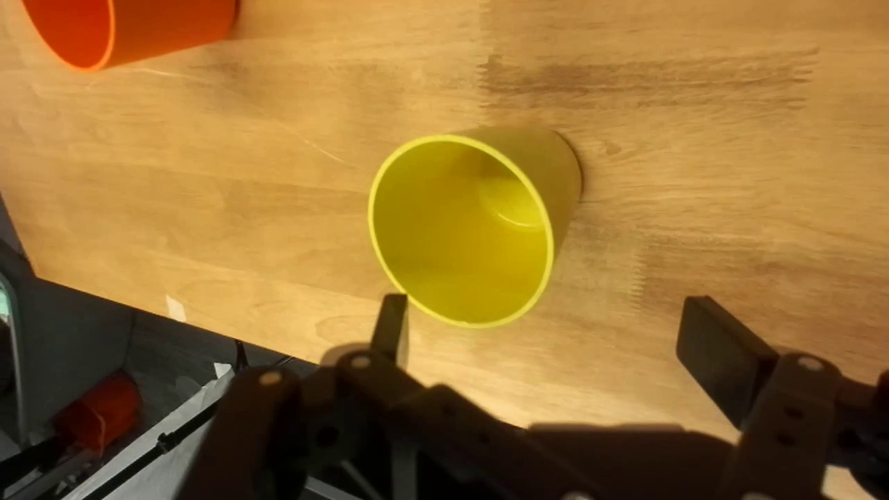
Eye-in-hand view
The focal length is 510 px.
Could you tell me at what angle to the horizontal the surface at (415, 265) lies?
86°
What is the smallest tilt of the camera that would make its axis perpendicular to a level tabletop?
37°
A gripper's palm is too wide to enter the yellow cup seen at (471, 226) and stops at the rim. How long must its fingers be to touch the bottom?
8.2 cm
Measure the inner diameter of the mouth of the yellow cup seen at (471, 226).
7.4 cm
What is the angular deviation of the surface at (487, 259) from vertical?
6°
